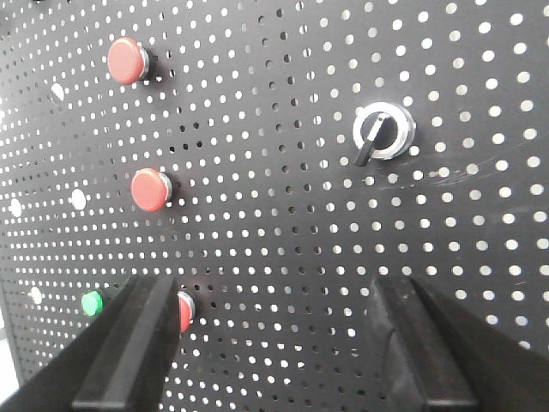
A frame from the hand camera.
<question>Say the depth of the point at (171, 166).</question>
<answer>37.1 centimetres.</answer>
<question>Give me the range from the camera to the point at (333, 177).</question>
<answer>29.7 centimetres.</answer>
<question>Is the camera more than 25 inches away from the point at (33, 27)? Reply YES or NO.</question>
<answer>NO.</answer>
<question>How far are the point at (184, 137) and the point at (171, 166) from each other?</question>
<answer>3.1 centimetres.</answer>
